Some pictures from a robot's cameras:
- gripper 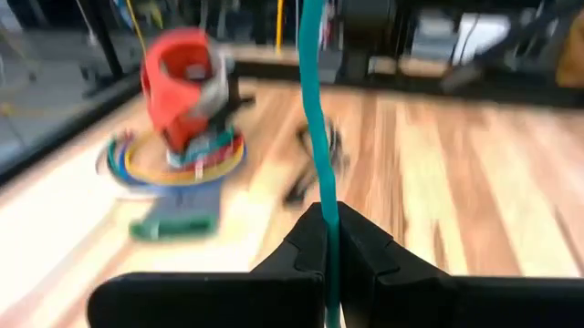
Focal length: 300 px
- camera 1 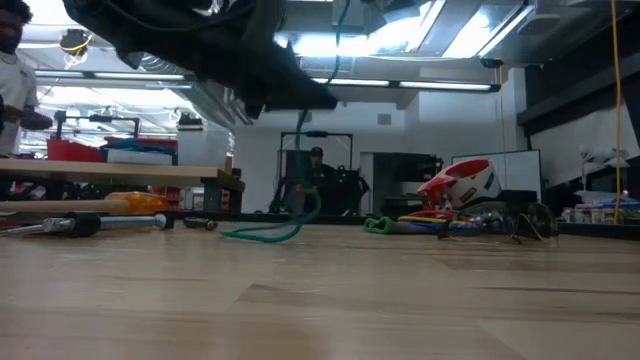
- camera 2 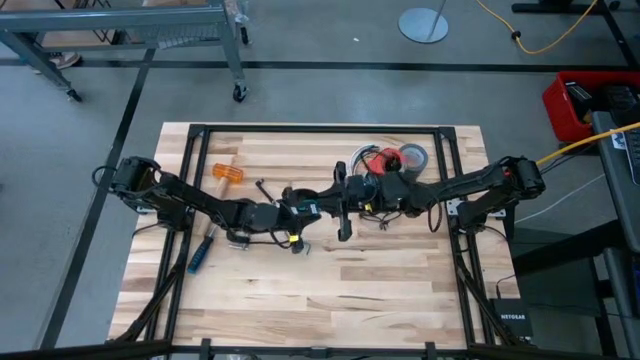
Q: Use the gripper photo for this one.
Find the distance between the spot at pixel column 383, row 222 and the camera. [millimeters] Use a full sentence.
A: Measured from the camera, the spot at pixel column 383, row 222 is 293 mm away.
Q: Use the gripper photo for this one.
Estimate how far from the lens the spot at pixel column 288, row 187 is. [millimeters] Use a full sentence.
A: The spot at pixel column 288, row 187 is at a depth of 335 mm.
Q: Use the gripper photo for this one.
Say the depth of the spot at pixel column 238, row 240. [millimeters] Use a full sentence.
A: Along the camera's viewing axis, the spot at pixel column 238, row 240 is 278 mm out.
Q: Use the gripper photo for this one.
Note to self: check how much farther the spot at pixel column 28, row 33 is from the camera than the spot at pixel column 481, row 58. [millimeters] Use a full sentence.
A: Taking the spot at pixel column 481, row 58 as the reference, the spot at pixel column 28, row 33 is farther away by 3466 mm.
